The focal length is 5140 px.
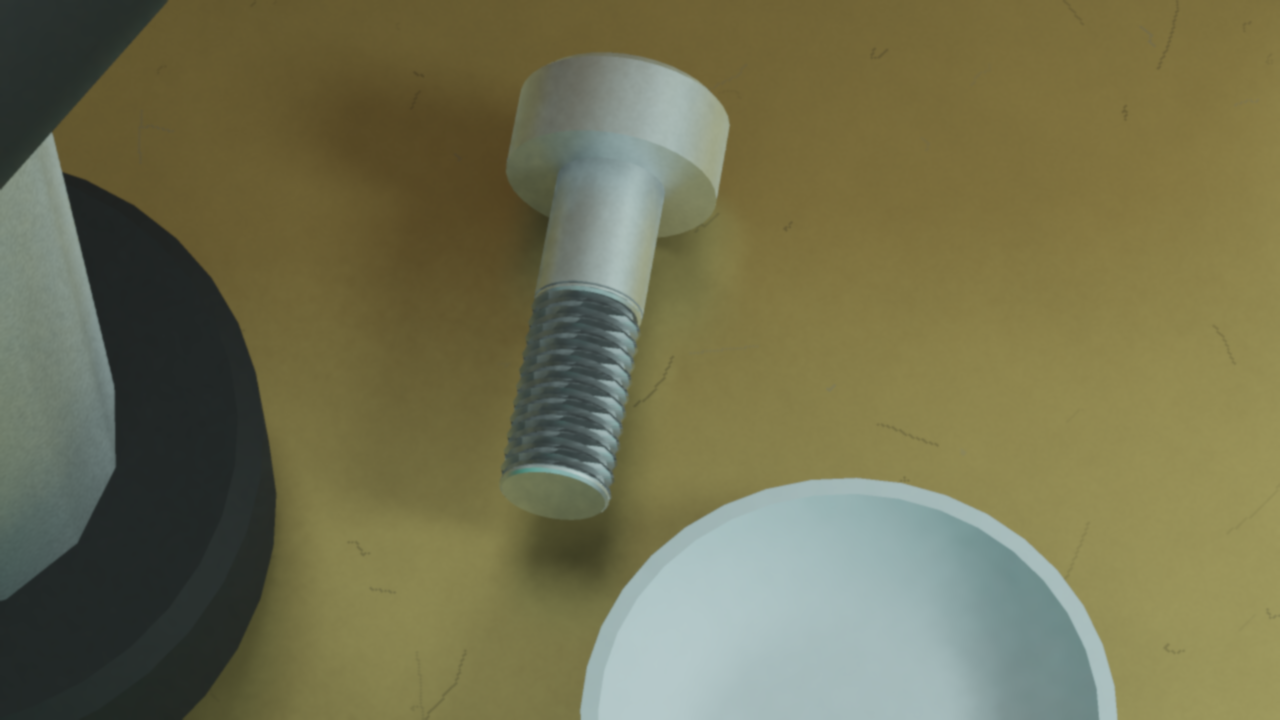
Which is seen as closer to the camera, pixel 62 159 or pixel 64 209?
pixel 64 209

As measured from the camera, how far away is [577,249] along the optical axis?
0.900 meters

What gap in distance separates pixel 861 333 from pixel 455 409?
0.243 ft

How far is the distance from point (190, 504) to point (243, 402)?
22mm

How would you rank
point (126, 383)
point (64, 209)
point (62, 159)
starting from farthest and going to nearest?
point (62, 159), point (126, 383), point (64, 209)

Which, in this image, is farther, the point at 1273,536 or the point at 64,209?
the point at 1273,536

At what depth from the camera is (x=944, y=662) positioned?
88.8 centimetres

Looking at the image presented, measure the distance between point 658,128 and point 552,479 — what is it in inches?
2.62

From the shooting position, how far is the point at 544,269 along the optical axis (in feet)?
2.962

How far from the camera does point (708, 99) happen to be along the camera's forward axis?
0.911 metres

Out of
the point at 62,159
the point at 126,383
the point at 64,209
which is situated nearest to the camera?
the point at 64,209

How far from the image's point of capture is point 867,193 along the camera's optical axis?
93.6 centimetres

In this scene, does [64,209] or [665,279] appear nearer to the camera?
[64,209]

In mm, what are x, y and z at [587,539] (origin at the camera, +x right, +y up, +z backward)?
(-9, -32, -905)

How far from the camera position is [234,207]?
0.937m

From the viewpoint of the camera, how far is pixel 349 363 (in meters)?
0.922

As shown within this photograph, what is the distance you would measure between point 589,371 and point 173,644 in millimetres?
87

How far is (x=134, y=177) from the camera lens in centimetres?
94.1

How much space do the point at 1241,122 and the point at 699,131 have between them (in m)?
0.105

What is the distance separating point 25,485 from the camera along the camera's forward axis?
0.839m

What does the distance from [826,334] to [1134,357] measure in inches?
2.17

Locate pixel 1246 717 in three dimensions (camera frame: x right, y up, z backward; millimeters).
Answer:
(105, -62, -887)

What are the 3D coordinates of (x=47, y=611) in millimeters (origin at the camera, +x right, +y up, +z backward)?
(-99, -42, -862)
